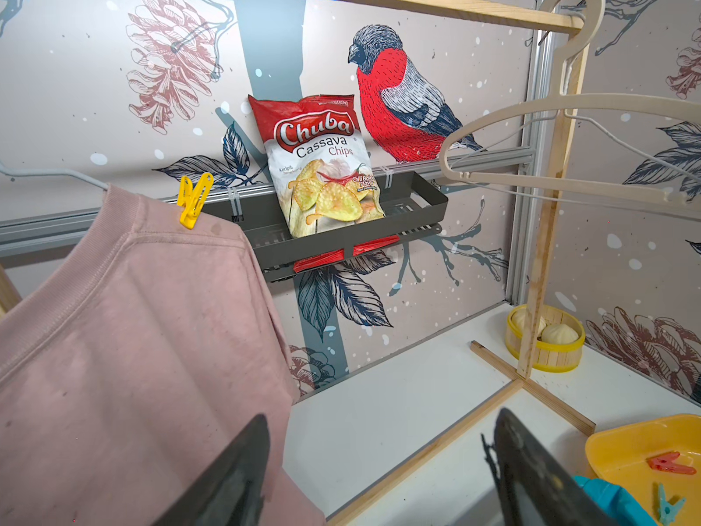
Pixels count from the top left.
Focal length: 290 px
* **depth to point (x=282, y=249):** 40.3 centimeters
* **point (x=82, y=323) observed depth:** 19.4 centimeters
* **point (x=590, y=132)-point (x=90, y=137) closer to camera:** point (x=90, y=137)
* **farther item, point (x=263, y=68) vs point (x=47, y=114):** point (x=263, y=68)
